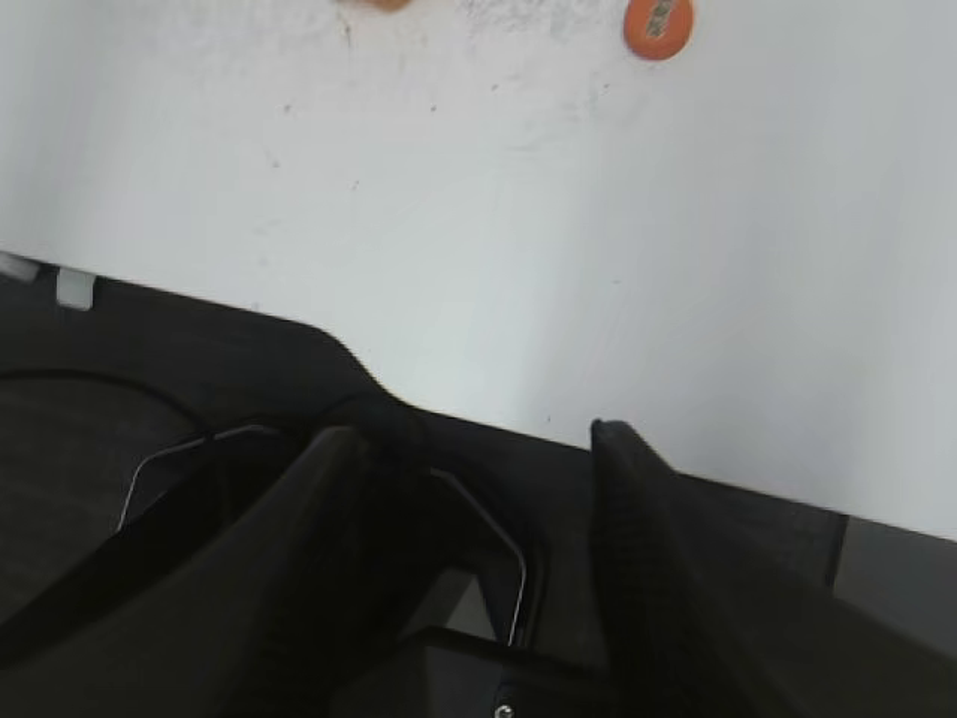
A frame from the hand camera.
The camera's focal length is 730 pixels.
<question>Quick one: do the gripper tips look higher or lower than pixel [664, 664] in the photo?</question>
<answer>Higher.</answer>
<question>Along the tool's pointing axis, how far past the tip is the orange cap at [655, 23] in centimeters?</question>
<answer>22.7</answer>
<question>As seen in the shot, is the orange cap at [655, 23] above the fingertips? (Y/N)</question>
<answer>Y.</answer>
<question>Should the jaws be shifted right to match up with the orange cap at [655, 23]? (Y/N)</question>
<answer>Y.</answer>
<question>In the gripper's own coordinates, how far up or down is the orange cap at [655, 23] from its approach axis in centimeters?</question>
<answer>up: 6.3</answer>
